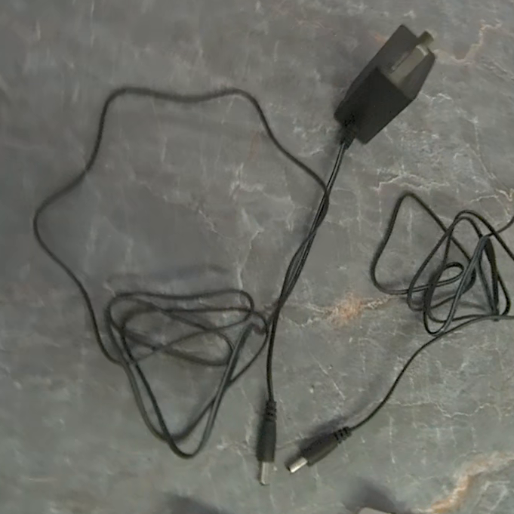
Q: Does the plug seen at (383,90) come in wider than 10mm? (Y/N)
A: Y.
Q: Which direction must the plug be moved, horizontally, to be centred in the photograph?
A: Left.
